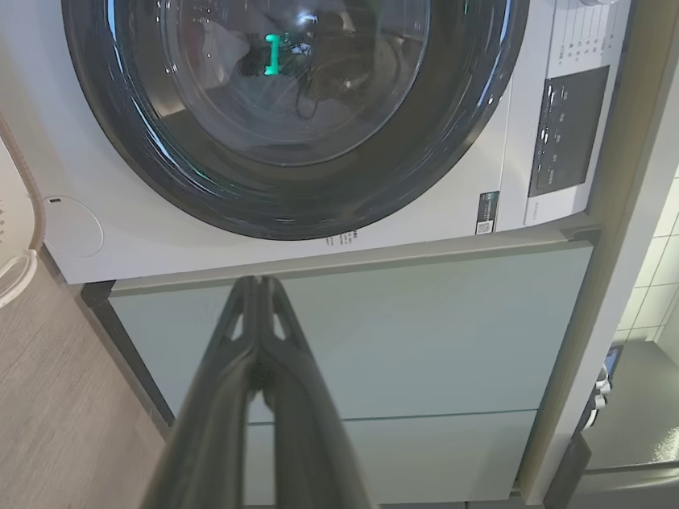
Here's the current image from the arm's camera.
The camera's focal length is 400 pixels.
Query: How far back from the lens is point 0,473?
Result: 18.7 inches
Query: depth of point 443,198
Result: 21.7 inches
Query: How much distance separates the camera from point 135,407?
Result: 33.5 inches
